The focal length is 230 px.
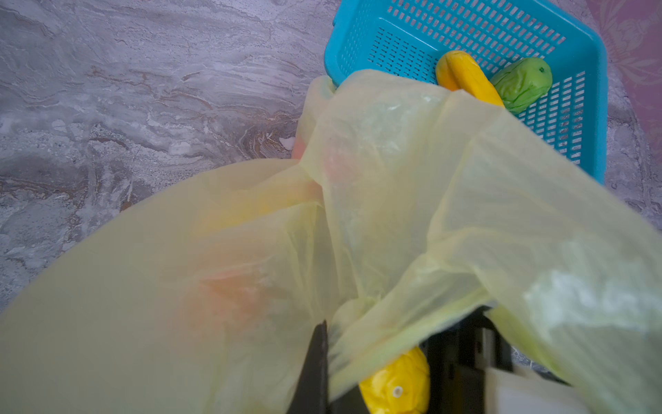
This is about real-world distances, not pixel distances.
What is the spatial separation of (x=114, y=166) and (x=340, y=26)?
286mm

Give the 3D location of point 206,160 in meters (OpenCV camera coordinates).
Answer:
(-0.149, -0.048, 0.285)

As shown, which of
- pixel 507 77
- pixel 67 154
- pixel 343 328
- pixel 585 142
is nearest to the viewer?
pixel 343 328

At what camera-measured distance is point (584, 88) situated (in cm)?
31.9

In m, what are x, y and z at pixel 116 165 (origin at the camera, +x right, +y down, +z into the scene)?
(-0.240, -0.040, 0.263)

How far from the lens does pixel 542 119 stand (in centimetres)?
35.2

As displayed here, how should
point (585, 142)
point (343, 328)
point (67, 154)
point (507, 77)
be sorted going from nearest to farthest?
point (343, 328)
point (67, 154)
point (585, 142)
point (507, 77)

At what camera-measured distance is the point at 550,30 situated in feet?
1.066

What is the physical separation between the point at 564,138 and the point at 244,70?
449 millimetres

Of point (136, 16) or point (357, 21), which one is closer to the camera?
point (357, 21)

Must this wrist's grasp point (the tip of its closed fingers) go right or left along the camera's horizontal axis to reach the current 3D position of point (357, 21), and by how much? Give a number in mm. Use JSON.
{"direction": "right", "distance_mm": 35}

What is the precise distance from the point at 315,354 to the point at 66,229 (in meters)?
0.316

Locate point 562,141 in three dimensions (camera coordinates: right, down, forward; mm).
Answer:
(323, -79, 320)

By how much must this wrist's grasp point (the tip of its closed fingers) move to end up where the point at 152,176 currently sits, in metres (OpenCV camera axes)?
(-0.202, -0.079, 0.175)

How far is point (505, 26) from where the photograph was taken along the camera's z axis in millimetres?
336

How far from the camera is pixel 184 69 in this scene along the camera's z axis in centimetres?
30.0

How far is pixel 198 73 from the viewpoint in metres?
0.303

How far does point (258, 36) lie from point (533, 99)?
0.415 metres

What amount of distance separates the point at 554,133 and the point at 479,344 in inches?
14.38

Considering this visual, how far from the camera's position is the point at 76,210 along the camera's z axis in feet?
0.809

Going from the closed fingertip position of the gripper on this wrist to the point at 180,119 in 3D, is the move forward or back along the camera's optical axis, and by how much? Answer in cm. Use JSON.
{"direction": "forward", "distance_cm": 19.3}

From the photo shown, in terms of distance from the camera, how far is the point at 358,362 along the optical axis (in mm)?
73

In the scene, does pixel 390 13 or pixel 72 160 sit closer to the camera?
pixel 72 160

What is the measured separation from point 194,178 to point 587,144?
49.0 centimetres

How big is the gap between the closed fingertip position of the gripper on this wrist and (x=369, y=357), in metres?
0.024

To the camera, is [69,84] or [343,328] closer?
[343,328]

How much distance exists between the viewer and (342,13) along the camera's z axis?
0.240 m
